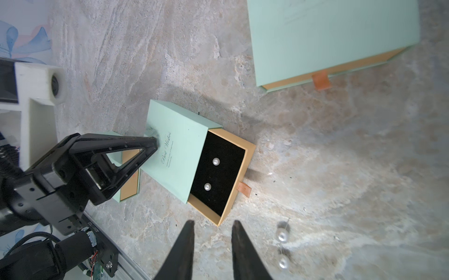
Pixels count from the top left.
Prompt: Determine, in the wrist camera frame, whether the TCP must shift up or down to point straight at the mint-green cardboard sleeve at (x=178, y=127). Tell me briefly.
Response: Shift up, then it points at the mint-green cardboard sleeve at (x=178, y=127).

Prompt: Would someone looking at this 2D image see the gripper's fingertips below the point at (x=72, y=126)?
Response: Yes.

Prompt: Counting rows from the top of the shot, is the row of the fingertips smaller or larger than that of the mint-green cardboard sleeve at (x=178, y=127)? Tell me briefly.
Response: The row number is larger for the fingertips.

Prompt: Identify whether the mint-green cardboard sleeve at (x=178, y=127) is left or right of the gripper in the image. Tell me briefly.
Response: It's left for the mint-green cardboard sleeve at (x=178, y=127).

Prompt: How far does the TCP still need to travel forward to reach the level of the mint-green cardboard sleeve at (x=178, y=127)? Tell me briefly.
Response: Roughly 10.7 cm.

